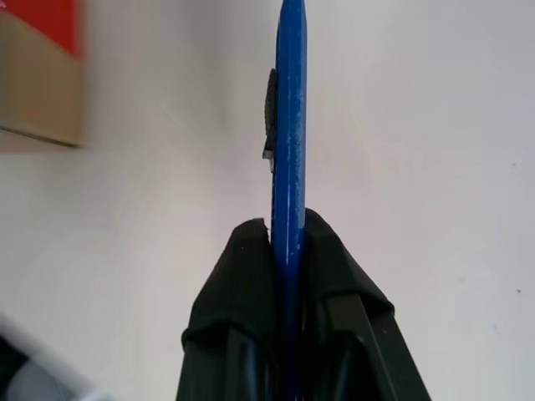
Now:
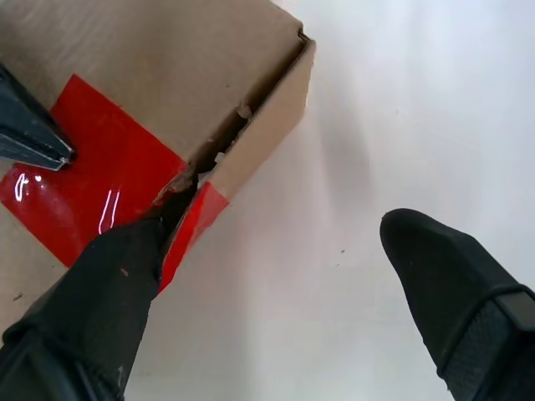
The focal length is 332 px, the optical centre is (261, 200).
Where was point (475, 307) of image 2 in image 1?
on the gripper
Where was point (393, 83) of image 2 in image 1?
out of view
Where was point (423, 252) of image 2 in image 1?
on the gripper
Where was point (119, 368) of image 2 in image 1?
on the gripper
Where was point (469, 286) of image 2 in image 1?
on the gripper
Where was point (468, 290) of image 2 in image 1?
on the gripper
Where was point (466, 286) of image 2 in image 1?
on the gripper
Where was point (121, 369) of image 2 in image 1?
on the gripper
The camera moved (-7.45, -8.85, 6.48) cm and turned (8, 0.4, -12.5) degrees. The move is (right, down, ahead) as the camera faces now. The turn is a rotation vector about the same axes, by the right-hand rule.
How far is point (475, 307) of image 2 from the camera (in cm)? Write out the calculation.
Match in image 1: it moves with the camera, so can't triangulate
Depth ≈ 6.3 cm
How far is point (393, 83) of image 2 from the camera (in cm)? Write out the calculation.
Match in image 1: out of view, so can't triangulate
Depth ≈ 16.2 cm
